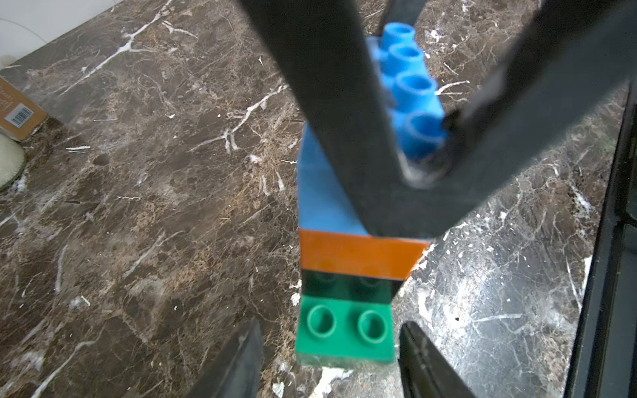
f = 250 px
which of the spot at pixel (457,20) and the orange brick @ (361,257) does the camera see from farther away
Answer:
The spot at pixel (457,20)
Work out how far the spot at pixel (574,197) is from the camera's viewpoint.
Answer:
27.0 centimetres
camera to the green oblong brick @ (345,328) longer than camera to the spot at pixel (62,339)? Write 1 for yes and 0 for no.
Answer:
0
